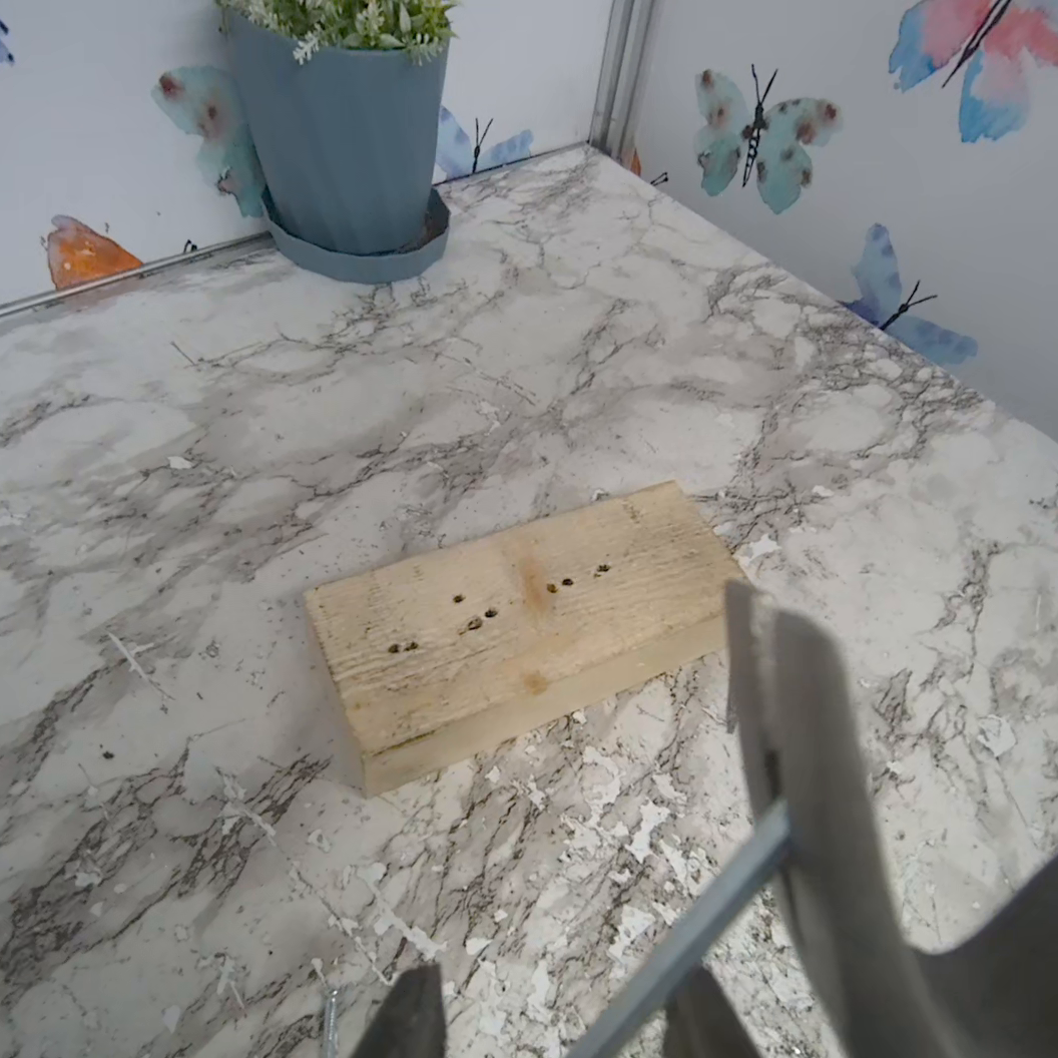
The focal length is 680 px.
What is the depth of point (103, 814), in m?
0.263
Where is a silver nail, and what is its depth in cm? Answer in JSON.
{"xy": [663, 957], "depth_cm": 8.7}
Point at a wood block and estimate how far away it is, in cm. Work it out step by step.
Position in the image: (516, 635)
Edges: (334, 695), (732, 557)
Apparent span = sqrt((732 - 334)^2 + (695 - 557)^2) = 421 px
Actual span: about 19.9 cm
Depth = focal length * actual span / apparent span = 680 * 19.9 / 421 = 32.1 cm
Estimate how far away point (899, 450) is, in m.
0.481
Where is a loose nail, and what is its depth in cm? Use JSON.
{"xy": [328, 1043], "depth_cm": 23.3}
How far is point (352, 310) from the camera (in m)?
0.456
